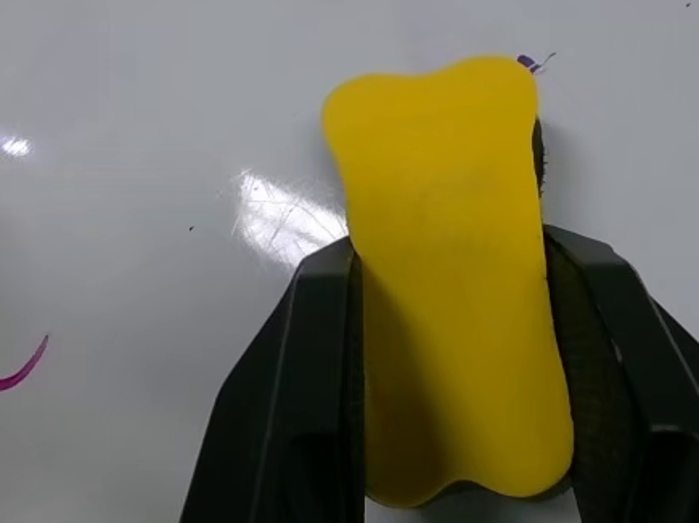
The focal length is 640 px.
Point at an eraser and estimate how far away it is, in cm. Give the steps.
Location: (447, 283)
Opposite edges: (425, 73), (470, 480)
Apparent span = √((470 − 425)² + (480 − 73)²) = 409 px
Physical span ≈ 6.2 cm
Depth = focal length × physical span / apparent span = 640 × 6.2 / 409 = 9.7 cm
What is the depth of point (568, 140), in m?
0.12
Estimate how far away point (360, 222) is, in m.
0.10
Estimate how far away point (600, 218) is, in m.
0.11
